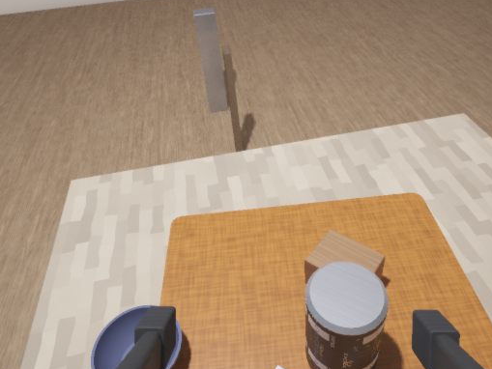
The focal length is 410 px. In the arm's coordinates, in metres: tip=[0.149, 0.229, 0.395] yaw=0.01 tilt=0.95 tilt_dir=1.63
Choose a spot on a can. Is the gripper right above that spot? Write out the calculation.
Can: at (344, 323)
Going straight down, the gripper lands: below the picture
Error right in the picture: about 0.044 m
Error up in the picture: about 0.111 m
Picture right, in the arm's axes = (cos(yaw), sin(yaw)) = (cos(0.01), sin(0.01)) = (1.000, 0.010)
Picture up, in the arm's axes = (-sin(yaw), cos(yaw)) = (-0.010, 1.000)
Move = error right * picture right + error up * picture up = 0.044 * (1.000, 0.010) + 0.111 * (-0.010, 1.000) = (0.043, 0.111) m
Target = tip + move = (0.149, 0.229) + (0.043, 0.111) = (0.192, 0.340) m
Length of the move = sqrt(0.043^2 + 0.111^2) = 0.119 m
Lined up (within 0.02 m)? 0.119 >= 0.02, so no
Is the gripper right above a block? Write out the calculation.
Block: at (342, 251)
Going straight down, the gripper lands: below the picture
Error right in the picture: about 0.062 m
Error up in the picture: about 0.233 m
Picture right, in the arm's axes = (cos(yaw), sin(yaw)) = (cos(0.01), sin(0.01)) = (1.000, 0.010)
Picture up, in the arm's axes = (-sin(yaw), cos(yaw)) = (-0.010, 1.000)
Move = error right * picture right + error up * picture up = 0.062 * (1.000, 0.010) + 0.233 * (-0.010, 1.000) = (0.060, 0.234) m
Target = tip + move = (0.149, 0.229) + (0.060, 0.234) = (0.209, 0.463) m
Length of the move = sqrt(0.060^2 + 0.234^2) = 0.242 m
Lined up (within 0.02 m)? 0.242 >= 0.02, so no
